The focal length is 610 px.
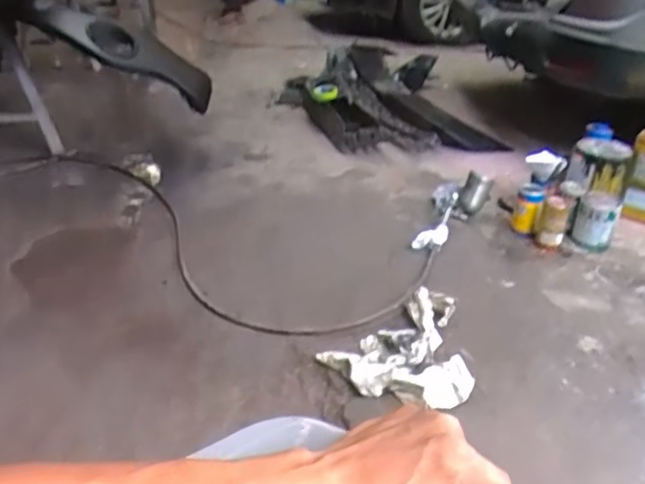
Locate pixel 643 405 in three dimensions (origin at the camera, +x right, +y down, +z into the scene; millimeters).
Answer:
(591, 302, 1098)

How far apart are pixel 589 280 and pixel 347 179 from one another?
2.833 feet

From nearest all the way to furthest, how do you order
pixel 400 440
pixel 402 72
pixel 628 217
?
1. pixel 400 440
2. pixel 628 217
3. pixel 402 72

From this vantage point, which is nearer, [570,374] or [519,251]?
[570,374]

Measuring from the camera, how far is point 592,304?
1368 millimetres

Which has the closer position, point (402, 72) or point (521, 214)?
point (521, 214)

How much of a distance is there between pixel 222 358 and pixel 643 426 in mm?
820

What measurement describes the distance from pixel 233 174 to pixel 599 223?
1128 millimetres

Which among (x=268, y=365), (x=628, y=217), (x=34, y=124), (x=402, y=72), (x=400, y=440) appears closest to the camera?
(x=400, y=440)

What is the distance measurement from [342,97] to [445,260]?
96.2 centimetres

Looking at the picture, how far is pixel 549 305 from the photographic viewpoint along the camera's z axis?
53.31 inches

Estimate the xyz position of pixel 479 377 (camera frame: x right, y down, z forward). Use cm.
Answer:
(29.2, 25.2, 112.1)

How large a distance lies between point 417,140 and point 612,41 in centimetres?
68.3

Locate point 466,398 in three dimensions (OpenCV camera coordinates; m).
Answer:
(0.255, 0.276, 1.064)

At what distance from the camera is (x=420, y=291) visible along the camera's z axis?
4.435 feet

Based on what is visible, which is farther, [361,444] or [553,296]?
[553,296]

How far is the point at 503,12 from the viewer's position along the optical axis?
7.217 feet

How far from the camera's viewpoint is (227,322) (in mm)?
1322

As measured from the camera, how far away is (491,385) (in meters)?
1.116

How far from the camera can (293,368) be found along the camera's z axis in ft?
3.954

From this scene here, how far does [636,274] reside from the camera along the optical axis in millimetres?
1504

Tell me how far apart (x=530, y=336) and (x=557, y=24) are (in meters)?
1.085

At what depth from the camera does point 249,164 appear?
6.770ft
